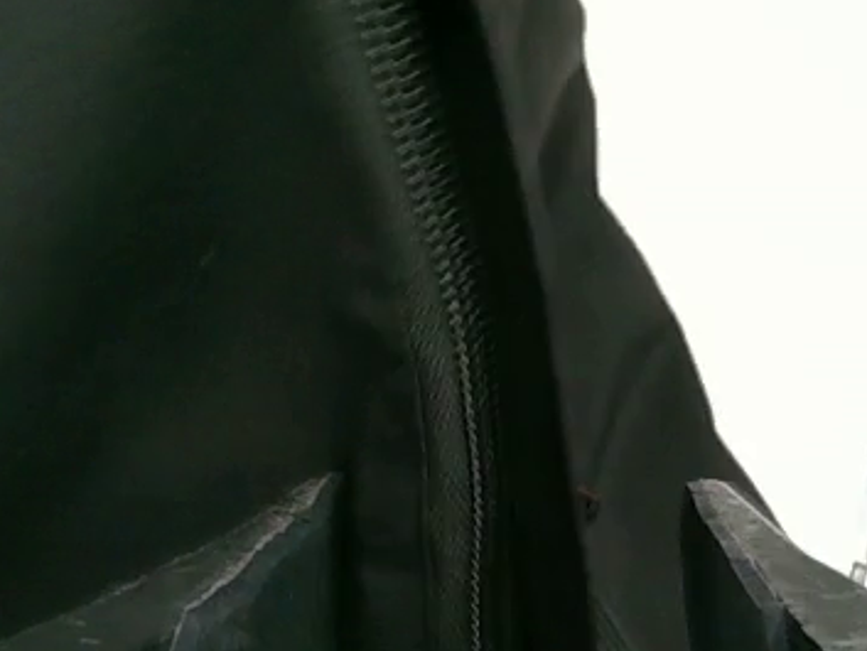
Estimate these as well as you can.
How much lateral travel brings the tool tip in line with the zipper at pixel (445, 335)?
Left 0.009 m
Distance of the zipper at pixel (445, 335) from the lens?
0.135 m
